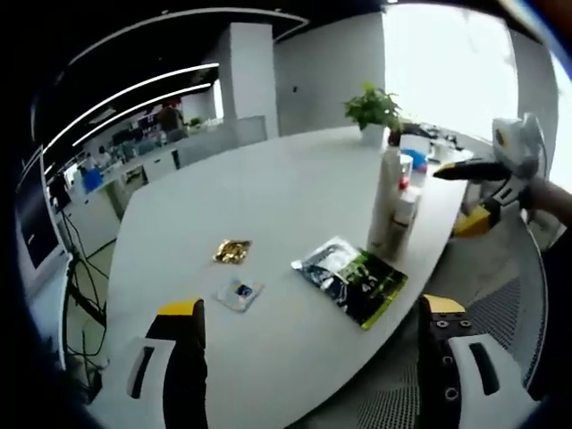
Find the depth of the point at (332, 294). (Unit: m) Answer in JSON.
Answer:
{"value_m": 0.257}
Find the depth of the point at (277, 153). (Unit: m) Answer in JSON.
Answer:
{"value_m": 0.886}
Find the depth of the point at (160, 157). (Unit: m) Answer in JSON.
Answer:
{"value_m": 1.594}
Find the depth of the point at (334, 190). (Unit: m) Answer in JSON.
Answer:
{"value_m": 0.523}
Find the depth of the point at (167, 159). (Unit: m) Answer in JSON.
Answer:
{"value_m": 1.655}
Find the depth of the point at (365, 177). (Unit: m) Answer in JSON.
Answer:
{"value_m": 0.591}
